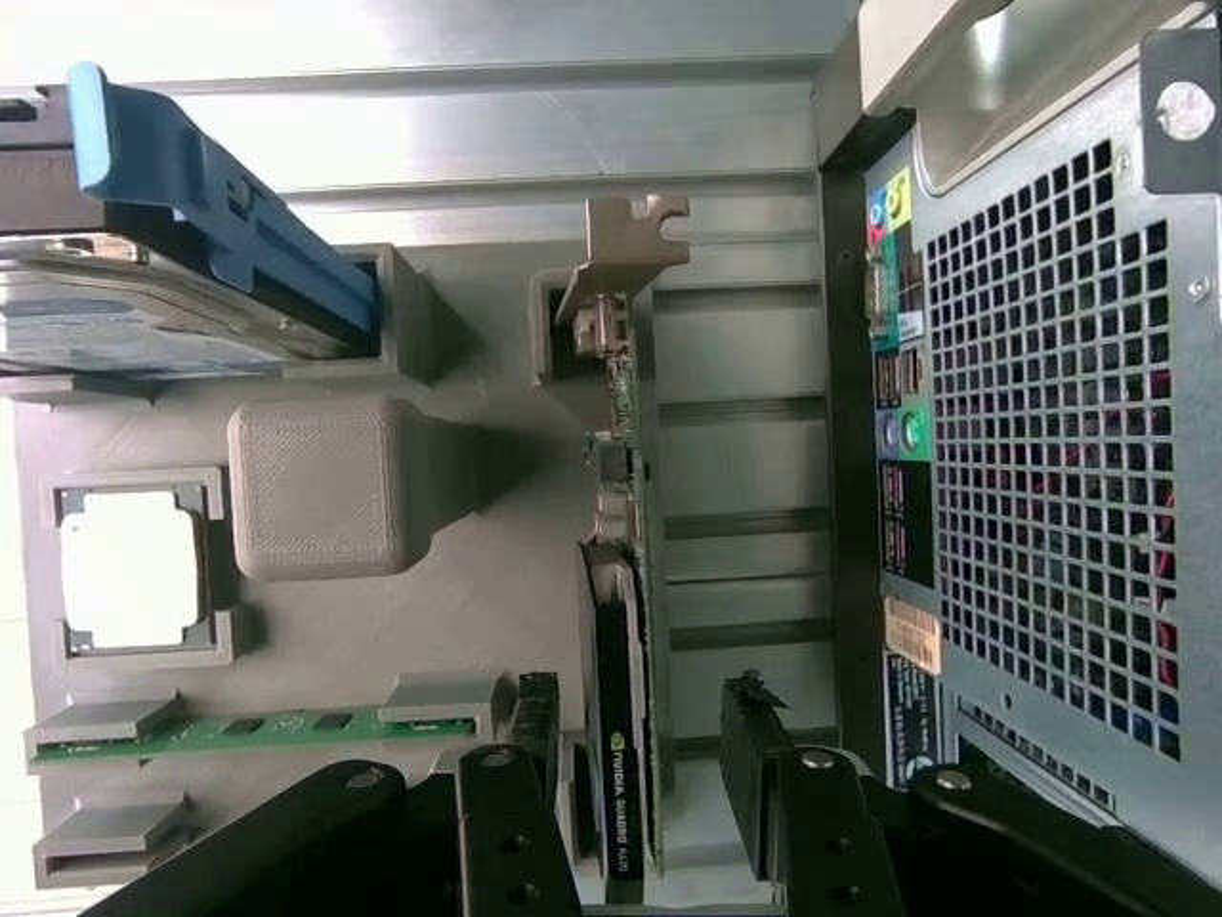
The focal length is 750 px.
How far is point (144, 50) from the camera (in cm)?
25.6
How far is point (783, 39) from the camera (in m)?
0.261
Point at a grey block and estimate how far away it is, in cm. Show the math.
Pixel: (346, 482)
Edge pixels: (349, 396), (362, 575)
Size in the image = √((362 - 349)² + (575 - 396)²) = 179 px
True size ≈ 2.8 cm
Distance = focal length · true size / size in the image = 750 · 2.8 / 179 = 11.7 cm
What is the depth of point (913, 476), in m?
0.223
